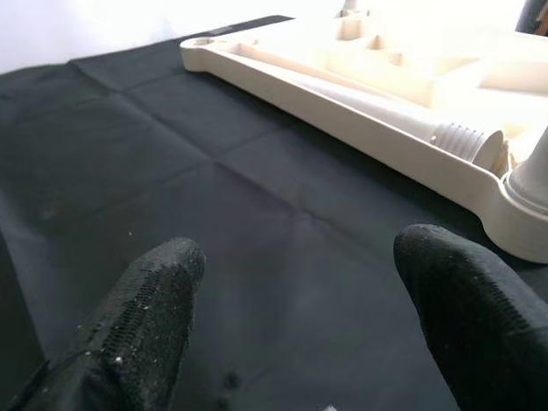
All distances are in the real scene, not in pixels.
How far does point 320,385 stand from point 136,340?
12.5 cm

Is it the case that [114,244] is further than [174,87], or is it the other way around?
[174,87]

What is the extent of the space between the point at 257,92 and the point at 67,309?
0.318 metres

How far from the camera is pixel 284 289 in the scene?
0.206m

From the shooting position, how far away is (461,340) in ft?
0.227

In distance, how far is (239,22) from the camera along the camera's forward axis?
81.4 centimetres

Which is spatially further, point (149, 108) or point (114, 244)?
point (149, 108)

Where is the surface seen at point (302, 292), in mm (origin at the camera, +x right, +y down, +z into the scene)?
(17, 50, 203)

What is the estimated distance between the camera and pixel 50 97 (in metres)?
0.458

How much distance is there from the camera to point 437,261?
78mm

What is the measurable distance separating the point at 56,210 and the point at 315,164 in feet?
0.703

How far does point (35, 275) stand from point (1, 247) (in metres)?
0.047

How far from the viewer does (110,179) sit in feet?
1.004

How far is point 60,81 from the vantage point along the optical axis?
1.651ft

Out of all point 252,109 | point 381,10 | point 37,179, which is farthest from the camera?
point 381,10

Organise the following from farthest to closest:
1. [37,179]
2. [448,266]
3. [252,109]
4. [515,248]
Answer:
[252,109] > [37,179] > [515,248] > [448,266]

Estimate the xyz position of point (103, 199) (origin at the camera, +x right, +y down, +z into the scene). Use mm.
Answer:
(-137, -4, 284)

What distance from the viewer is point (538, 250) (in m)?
0.205

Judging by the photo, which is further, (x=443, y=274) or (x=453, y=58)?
(x=453, y=58)

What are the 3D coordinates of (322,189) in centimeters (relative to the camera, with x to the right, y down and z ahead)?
(3.9, -1.3, 28.3)

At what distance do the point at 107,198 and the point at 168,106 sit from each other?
7.07 inches

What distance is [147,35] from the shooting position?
693 mm

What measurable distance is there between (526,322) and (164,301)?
0.216 feet
